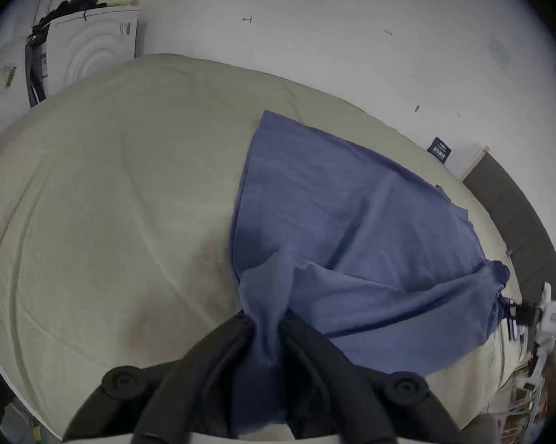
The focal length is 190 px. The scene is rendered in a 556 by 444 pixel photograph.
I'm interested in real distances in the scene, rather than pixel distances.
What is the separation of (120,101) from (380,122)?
39.55 inches

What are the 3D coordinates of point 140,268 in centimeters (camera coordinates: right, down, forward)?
(-9.8, 3.3, 11.2)

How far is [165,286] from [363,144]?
0.448 metres

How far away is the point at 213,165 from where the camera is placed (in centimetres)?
19.3

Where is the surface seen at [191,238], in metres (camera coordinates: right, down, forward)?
(-0.067, 0.012, 0.140)

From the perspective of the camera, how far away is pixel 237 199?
6.99 inches

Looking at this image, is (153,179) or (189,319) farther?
(153,179)

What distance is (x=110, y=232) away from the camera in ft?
0.382

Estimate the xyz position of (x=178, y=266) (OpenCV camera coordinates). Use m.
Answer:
(-0.072, 0.032, 0.123)

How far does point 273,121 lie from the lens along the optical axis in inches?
11.10

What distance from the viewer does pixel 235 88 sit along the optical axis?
388 mm

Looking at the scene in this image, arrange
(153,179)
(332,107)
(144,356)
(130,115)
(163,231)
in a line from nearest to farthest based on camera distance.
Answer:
1. (144,356)
2. (163,231)
3. (153,179)
4. (130,115)
5. (332,107)

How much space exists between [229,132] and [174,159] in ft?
0.309

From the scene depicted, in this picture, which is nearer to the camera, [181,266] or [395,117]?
[181,266]

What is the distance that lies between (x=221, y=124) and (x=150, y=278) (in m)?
0.231

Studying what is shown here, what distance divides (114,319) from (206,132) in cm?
23.5

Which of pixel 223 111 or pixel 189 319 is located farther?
pixel 223 111

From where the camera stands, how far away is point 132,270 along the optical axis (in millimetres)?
109

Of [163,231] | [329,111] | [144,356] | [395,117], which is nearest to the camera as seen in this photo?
[144,356]

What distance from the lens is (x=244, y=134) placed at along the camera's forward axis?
0.816ft

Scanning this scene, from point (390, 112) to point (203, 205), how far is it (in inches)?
43.26

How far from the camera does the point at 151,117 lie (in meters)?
0.222

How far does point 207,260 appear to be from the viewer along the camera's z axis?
0.134 metres
